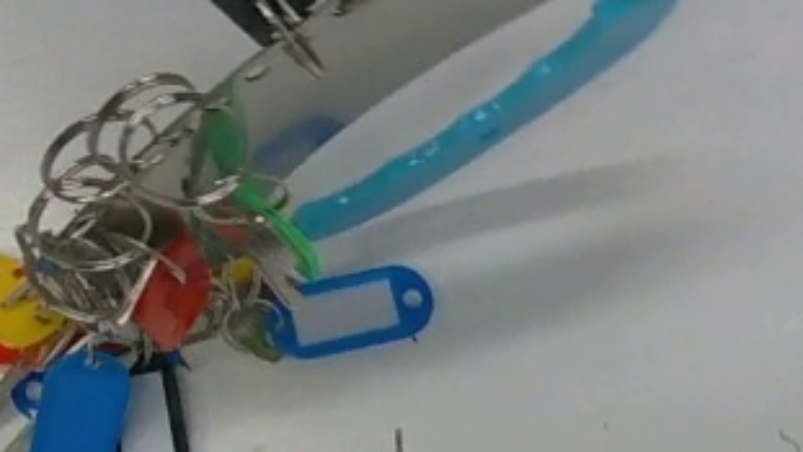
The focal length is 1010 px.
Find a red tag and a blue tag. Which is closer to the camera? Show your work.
Red tag: at (169, 308), depth ≈ 22.2 cm
Blue tag: at (83, 396), depth ≈ 26.8 cm
Comparison: 22.2 < 26.8
Closer to the camera: red tag
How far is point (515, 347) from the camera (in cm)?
29.8
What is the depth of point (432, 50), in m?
0.179
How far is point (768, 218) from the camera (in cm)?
31.2
